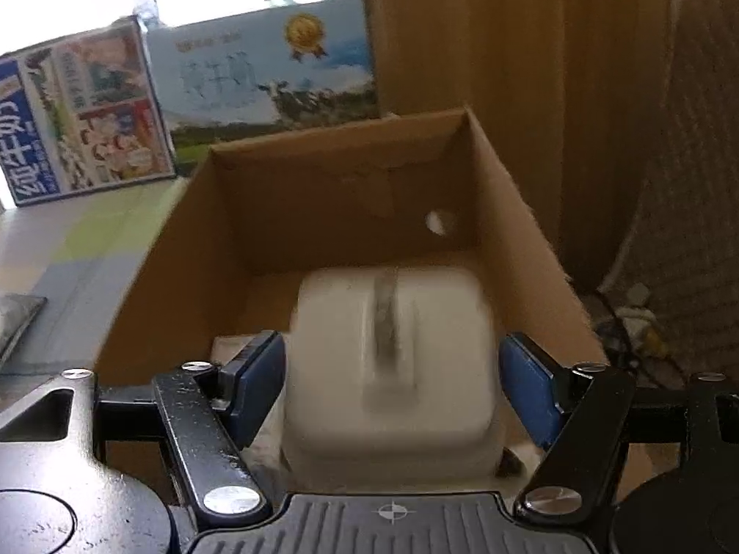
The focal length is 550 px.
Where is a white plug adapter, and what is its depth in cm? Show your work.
Location: (393, 378)
Opposite edges: (285, 384), (498, 371)
Size in the image = √((498 - 285)² + (384 - 371)²) = 213 px
True size ≈ 4.7 cm
Distance from the camera = focal length × true size / size in the image = 550 × 4.7 / 213 = 12.1 cm
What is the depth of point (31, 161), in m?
0.633
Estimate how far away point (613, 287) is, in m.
0.856
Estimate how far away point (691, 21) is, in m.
0.635
